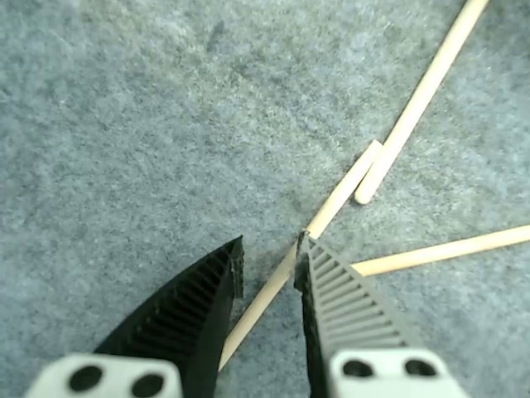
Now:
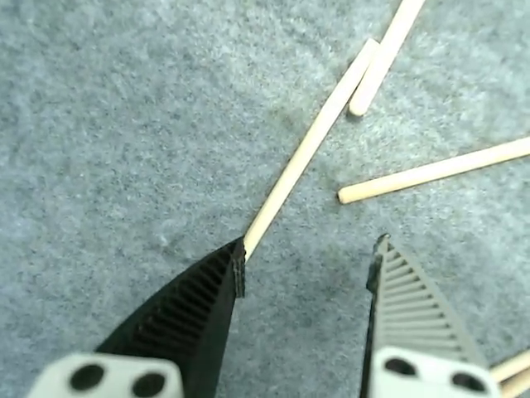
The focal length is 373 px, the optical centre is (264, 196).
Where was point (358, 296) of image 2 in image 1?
hidden
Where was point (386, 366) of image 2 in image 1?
on the gripper
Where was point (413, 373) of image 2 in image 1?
on the gripper
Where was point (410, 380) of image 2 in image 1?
on the gripper
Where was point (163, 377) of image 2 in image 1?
on the gripper
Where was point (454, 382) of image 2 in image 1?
on the gripper
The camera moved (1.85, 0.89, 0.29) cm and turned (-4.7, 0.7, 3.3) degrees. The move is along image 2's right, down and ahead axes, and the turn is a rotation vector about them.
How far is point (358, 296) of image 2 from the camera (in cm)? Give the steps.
Same point in image 1: hidden, so can't triangulate
Estimated depth ≈ 18.5 cm
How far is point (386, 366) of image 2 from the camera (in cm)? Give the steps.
Same point in image 1: it moves with the camera, so can't triangulate
Estimated depth ≈ 7.6 cm
